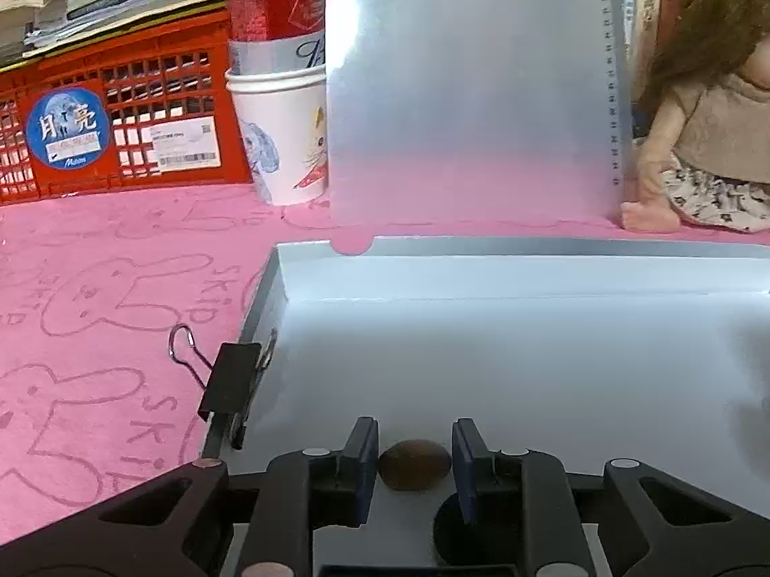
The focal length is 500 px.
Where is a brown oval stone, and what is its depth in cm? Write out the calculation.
Position in the image: (411, 466)
Opposite edges: (414, 439), (414, 491)
Size in pixels = 491 - 439 = 52 px
True size ≈ 1.7 cm
Depth = focal length × true size / size in pixels = 500 × 1.7 / 52 = 16.3 cm
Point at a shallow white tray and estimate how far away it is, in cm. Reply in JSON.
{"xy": [587, 353], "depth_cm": 21.7}
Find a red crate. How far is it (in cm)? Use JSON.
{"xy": [160, 74], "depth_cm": 33.1}
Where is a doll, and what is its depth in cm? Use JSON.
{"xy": [729, 149], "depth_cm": 32.3}
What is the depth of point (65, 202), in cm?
37.2
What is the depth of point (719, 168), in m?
0.334
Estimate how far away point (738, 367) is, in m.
0.208
